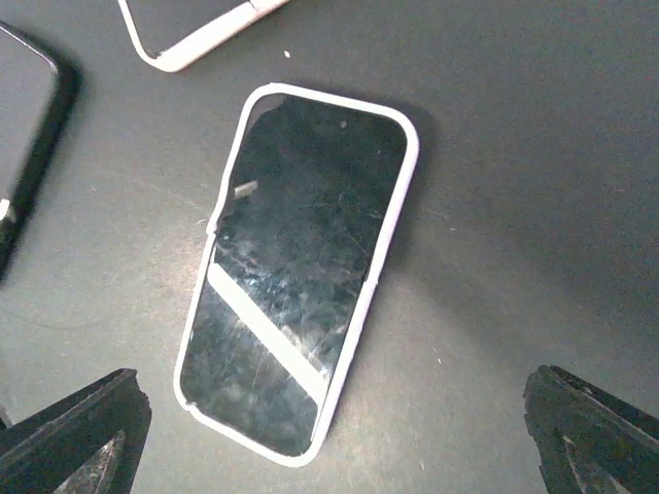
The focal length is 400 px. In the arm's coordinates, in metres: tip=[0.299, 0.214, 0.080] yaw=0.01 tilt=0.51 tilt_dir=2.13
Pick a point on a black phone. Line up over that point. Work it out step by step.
Black phone: pixel (37, 86)
Spot straight below the gripper: (388, 323)
Error right in the picture ≈ -0.191 m
Error up in the picture ≈ 0.120 m
Picture right, in the arm's axes = (cos(yaw), sin(yaw)) = (cos(0.01), sin(0.01)) = (1.000, 0.010)
Picture up, in the arm's axes = (-sin(yaw), cos(yaw)) = (-0.010, 1.000)
Move = error right × picture right + error up × picture up = -0.191 × (1.000, 0.010) + 0.120 × (-0.010, 1.000) = (-0.192, 0.118) m
Target = tip + move = (0.299, 0.214) + (-0.192, 0.118) = (0.107, 0.332) m
Distance to move = √((-0.192)² + 0.118²) = 0.225 m
Lined up to begin with (within 0.02 m)? 0.225 ≥ 0.02, so no
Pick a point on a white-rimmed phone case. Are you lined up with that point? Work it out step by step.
White-rimmed phone case: pixel (323, 393)
Spot straight below the gripper: (388, 323)
Error right in the picture ≈ -0.025 m
Error up in the picture ≈ -0.029 m
Picture right, in the arm's axes = (cos(yaw), sin(yaw)) = (cos(0.01), sin(0.01)) = (1.000, 0.010)
Picture up, in the arm's axes = (-sin(yaw), cos(yaw)) = (-0.010, 1.000)
Move = error right × picture right + error up × picture up = -0.025 × (1.000, 0.010) + (-0.029) × (-0.010, 1.000) = (-0.025, -0.029) m
Target = tip + move = (0.299, 0.214) + (-0.025, -0.029) = (0.274, 0.185) m
Distance to move = √((-0.025)² + (-0.029)²) = 0.038 m
Lined up (within 0.02 m)? 0.038 ≥ 0.02, so no
